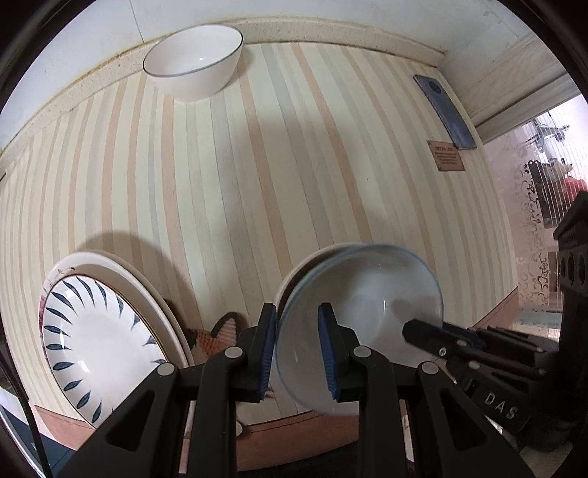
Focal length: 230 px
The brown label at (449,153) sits 253mm from the camera.
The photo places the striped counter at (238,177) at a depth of 198mm.
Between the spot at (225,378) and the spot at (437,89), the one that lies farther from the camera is the spot at (437,89).
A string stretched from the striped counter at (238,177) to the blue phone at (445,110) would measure 355mm.
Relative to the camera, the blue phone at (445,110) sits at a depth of 261mm.
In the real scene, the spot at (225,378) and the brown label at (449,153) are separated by 365mm, point to point.
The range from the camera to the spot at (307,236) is 205mm.
